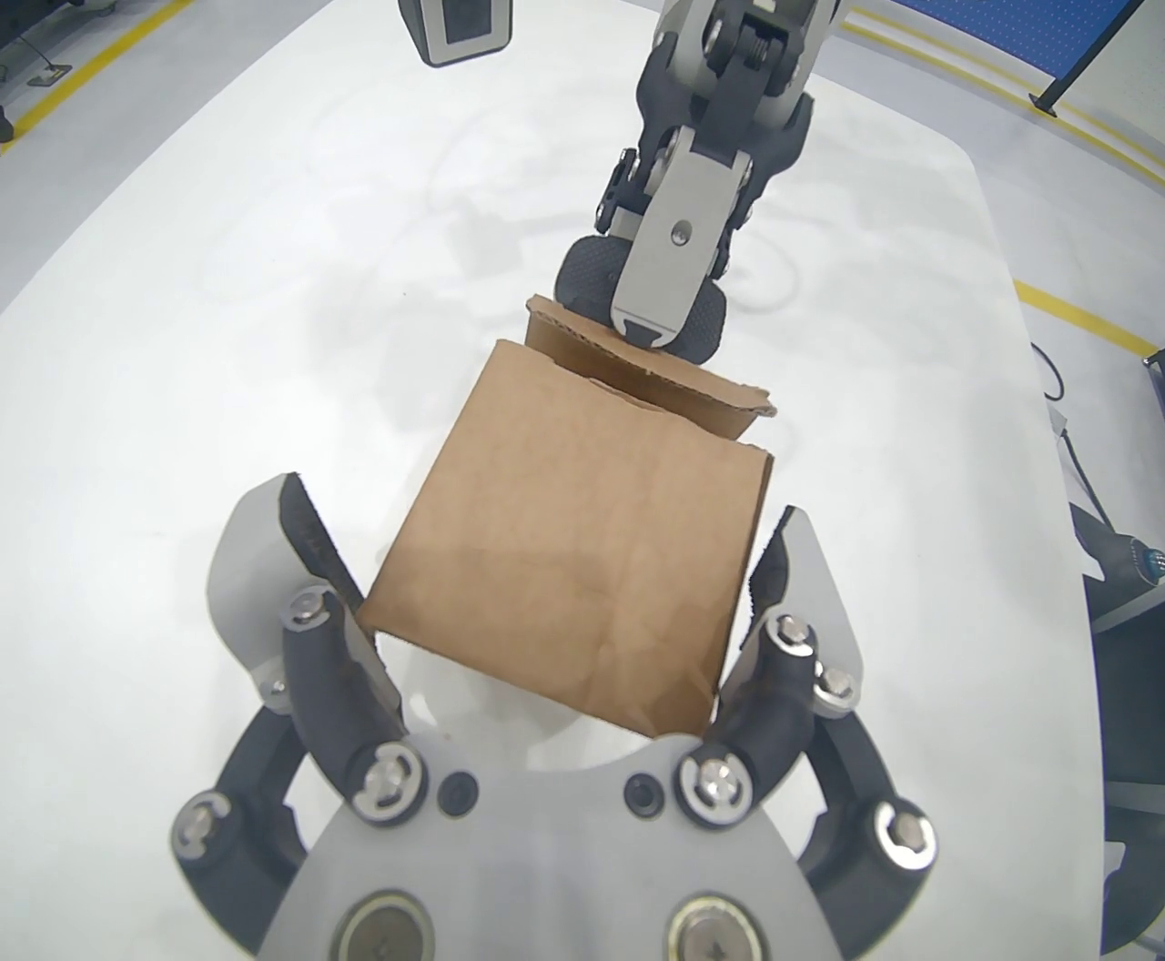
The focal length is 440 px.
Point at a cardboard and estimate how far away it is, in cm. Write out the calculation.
Position in the image: (572, 549)
Edges: (438, 457), (744, 575)
Size in the image = √((744 - 438)² + (575 - 457)²) = 328 px
Real size ≈ 8.0 cm
Depth = focal length × real size / size in the image = 440 × 8.0 / 328 = 10.7 cm
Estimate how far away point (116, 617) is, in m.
0.147
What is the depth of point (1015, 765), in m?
0.180
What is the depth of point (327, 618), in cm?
7.9
